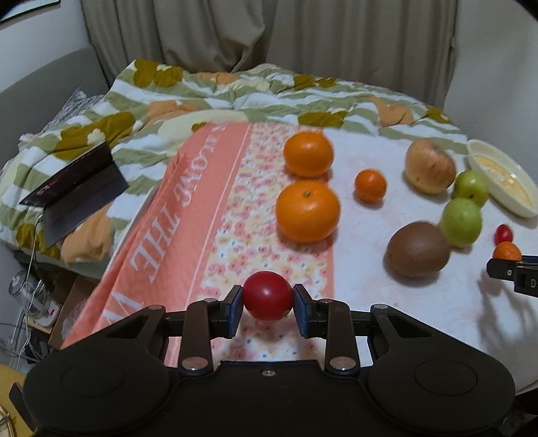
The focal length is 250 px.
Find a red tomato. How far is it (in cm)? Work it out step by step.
Position in the image: (268, 294)
Endpoints: (248, 277), (285, 314)
Span in pixels = √((285 - 248)² + (314 - 277)²) = 52 px
Actual span ≈ 3.0 cm
Depth = focal length × actual span / span in pixels = 250 × 3.0 / 52 = 14.4 cm
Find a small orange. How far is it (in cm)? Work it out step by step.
Position in the image: (307, 211)
Endpoints: (275, 211), (340, 211)
Span in pixels = 340 - 275 = 65 px
Actual span ≈ 5.6 cm
Depth = focal length × actual span / span in pixels = 250 × 5.6 / 65 = 21.5 cm
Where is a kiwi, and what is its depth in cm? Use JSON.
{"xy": [419, 249], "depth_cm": 18.2}
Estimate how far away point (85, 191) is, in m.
0.58
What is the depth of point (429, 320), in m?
0.17
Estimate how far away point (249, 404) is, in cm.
4.8
